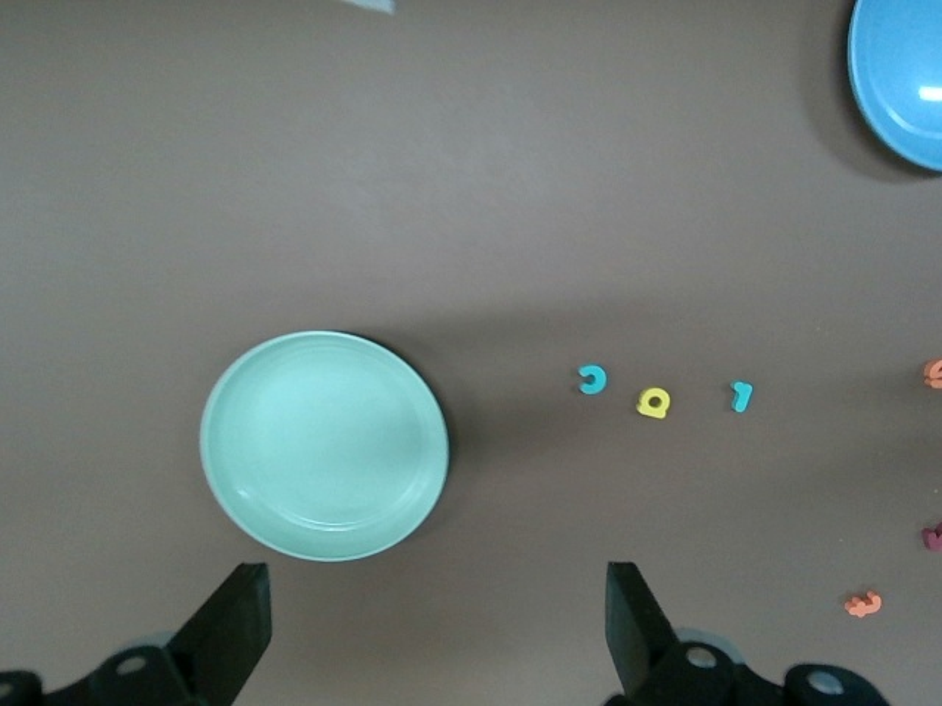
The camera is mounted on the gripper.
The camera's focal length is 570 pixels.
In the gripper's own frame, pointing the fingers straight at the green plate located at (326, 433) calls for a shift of 0.116 metres to the left and 0.028 metres down.
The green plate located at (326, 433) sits 0.337 metres from the gripper's fingertips.
